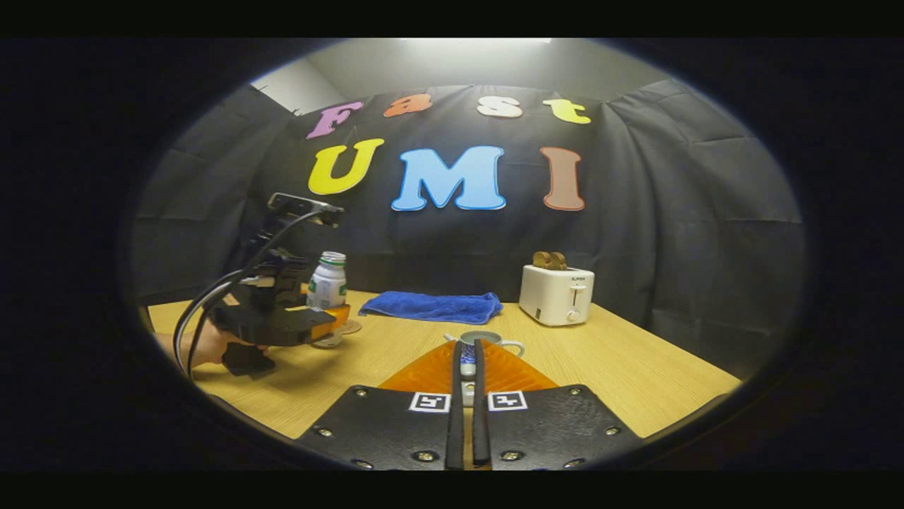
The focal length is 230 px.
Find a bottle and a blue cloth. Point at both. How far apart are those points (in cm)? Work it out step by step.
Bottle: at (328, 278), depth ≈ 28.8 cm
Blue cloth: at (443, 308), depth ≈ 55.2 cm
Difference in the image plane ≈ 17.6 cm
Depth difference = 55.2 - 28.8 = 26.4 cm
Total distance = √(difference in the image plane² + depth difference²) = √(17.6² + 26.4²) = 31.7 cm
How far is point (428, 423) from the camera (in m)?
0.060
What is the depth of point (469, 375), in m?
0.105
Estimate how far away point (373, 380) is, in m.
0.262
